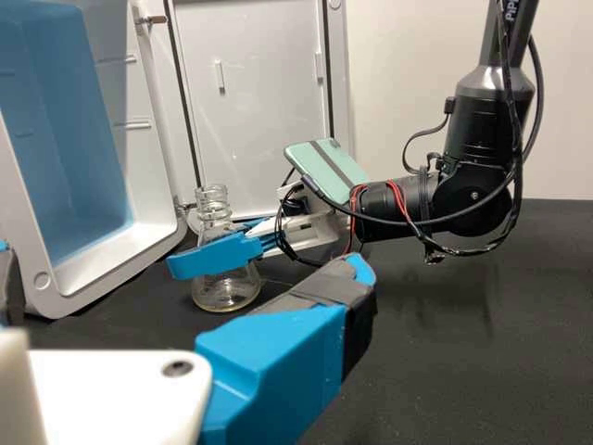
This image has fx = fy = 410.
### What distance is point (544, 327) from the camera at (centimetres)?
38.6 cm

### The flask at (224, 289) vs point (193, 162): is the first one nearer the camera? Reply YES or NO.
YES

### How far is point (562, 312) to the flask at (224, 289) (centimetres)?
33.5 cm

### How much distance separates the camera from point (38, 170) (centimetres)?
63.3 cm

